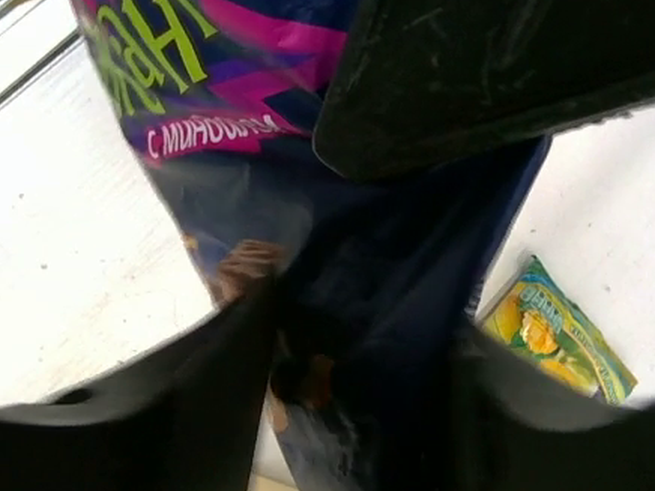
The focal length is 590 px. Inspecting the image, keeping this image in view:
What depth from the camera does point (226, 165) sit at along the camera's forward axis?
0.440 feet

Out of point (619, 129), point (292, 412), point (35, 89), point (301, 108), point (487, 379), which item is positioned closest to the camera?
point (487, 379)

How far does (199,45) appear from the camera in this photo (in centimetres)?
11.5

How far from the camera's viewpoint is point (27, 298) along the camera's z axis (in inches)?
12.46

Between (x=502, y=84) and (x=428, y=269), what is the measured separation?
3.8 cm

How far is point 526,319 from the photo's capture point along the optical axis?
370mm

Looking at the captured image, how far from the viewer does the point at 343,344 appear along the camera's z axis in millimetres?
121

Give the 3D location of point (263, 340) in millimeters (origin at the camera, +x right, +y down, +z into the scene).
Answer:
(-13, 19, 121)

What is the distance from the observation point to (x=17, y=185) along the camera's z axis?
1.005ft

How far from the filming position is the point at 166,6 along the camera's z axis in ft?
0.375

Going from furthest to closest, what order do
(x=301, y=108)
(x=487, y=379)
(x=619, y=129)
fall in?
(x=619, y=129)
(x=301, y=108)
(x=487, y=379)

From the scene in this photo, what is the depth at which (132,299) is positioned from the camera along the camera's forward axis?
331 mm

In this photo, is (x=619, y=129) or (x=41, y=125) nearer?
(x=41, y=125)

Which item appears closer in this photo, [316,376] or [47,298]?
[316,376]

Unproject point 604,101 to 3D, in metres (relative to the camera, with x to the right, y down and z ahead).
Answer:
(0.036, -0.019, 0.073)

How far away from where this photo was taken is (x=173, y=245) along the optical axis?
33.1cm

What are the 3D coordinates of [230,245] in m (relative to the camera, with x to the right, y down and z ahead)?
(-0.024, 0.000, 0.147)

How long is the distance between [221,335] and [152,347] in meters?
0.251

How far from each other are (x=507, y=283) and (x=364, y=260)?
301 millimetres

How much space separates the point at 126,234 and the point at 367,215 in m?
0.241

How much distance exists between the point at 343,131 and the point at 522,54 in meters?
0.033

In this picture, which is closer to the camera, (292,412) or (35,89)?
(292,412)

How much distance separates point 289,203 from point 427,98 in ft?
0.149
